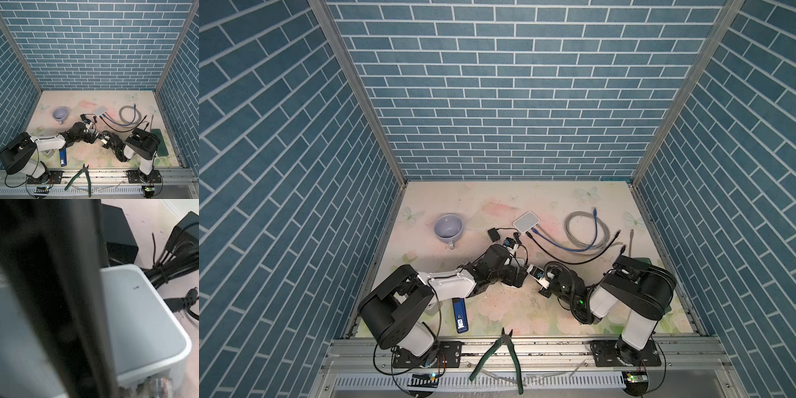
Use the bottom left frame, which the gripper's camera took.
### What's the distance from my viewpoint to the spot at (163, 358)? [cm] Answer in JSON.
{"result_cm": 9.6}

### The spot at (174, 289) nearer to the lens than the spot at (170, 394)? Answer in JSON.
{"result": false}

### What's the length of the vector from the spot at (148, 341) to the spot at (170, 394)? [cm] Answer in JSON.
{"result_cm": 2.2}

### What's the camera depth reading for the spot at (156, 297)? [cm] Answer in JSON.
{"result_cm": 12.3}

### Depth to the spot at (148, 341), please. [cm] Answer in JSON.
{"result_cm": 10.3}

